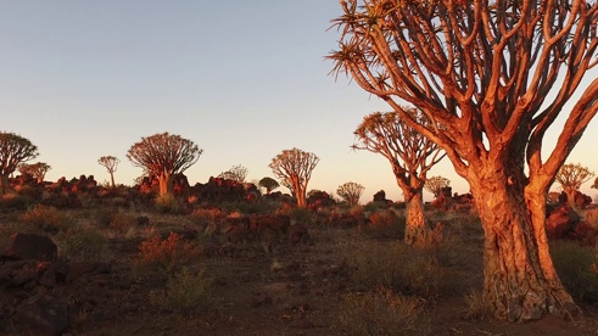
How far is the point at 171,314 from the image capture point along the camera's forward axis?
7.68 m

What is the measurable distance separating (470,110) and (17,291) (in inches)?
323

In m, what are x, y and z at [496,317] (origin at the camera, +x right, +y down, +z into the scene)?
(2.88, 2.18, 7.32)

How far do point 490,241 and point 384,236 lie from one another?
10.5 meters

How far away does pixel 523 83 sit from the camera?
7.67 meters

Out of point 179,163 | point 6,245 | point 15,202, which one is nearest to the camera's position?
point 6,245

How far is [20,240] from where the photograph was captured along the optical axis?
32.1ft

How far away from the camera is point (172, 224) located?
20.2m

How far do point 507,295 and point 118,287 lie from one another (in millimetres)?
6744

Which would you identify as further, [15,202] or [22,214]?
[15,202]

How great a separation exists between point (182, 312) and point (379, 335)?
10.8ft

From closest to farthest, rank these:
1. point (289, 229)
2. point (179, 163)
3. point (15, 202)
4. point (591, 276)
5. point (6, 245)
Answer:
1. point (591, 276)
2. point (6, 245)
3. point (289, 229)
4. point (15, 202)
5. point (179, 163)

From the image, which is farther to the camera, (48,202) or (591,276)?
(48,202)

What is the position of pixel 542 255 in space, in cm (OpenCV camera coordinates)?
(362, 130, 748)

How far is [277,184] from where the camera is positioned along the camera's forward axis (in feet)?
150

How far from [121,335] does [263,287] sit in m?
3.52

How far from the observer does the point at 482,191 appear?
7.59m

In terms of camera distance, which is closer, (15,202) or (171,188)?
(15,202)

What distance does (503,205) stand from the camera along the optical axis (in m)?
7.40

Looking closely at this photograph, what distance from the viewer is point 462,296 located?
8882 millimetres

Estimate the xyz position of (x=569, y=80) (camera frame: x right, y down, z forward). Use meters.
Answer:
(4.03, -1.31, 7.44)

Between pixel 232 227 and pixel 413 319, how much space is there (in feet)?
36.3

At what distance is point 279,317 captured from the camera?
25.4 ft
